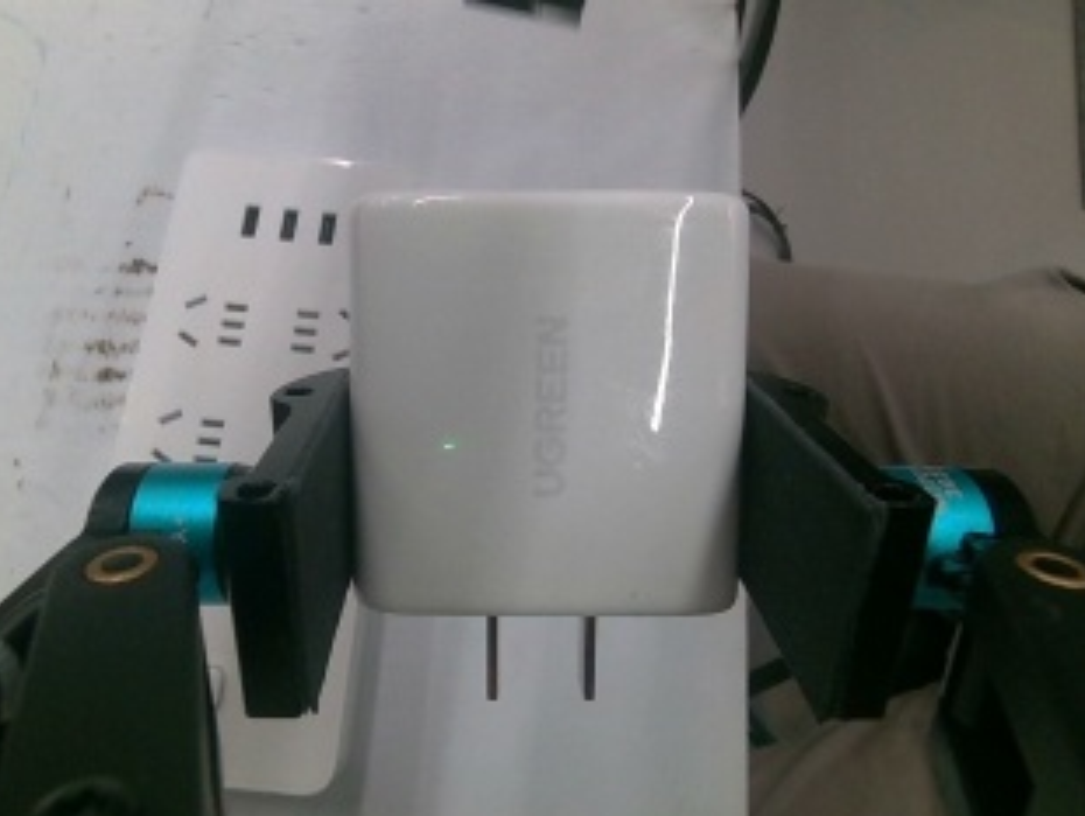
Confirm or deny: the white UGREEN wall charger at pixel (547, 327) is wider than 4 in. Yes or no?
no

